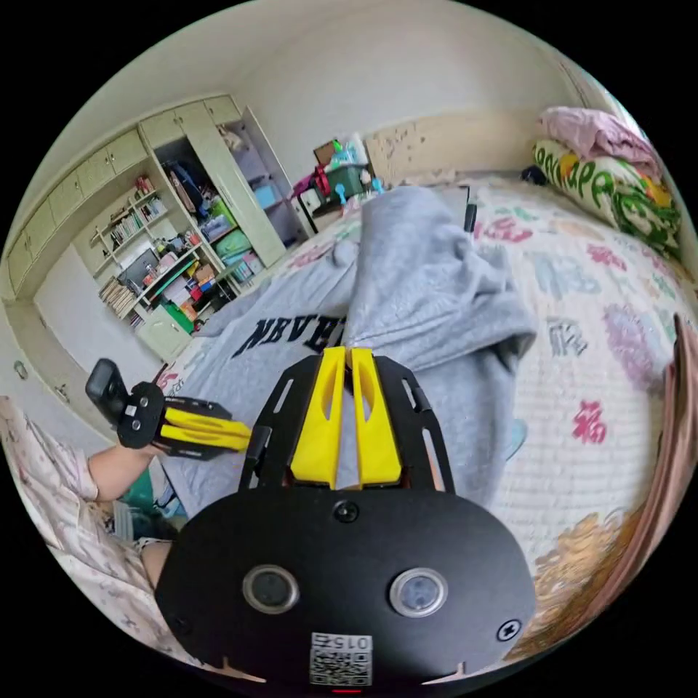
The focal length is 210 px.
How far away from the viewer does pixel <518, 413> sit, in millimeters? Pixel <518, 413> sits about 201 millimeters away.
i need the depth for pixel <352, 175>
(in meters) Pixel <352, 175> sits about 1.869 meters away.
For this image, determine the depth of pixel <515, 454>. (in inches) The depth is 6.9 inches.
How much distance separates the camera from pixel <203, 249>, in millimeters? Pixel <203, 249> sits about 2321 millimeters away.
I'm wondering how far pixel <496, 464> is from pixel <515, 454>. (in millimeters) The distance is about 36 millimeters.
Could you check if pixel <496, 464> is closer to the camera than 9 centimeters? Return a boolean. false
